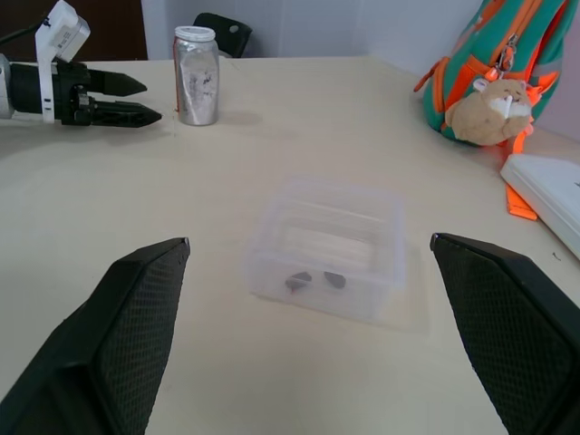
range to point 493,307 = 7.4 cm
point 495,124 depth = 42.5 cm
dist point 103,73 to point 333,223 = 30.3 cm
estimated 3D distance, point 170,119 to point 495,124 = 39.9 cm
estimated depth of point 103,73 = 39.6 cm
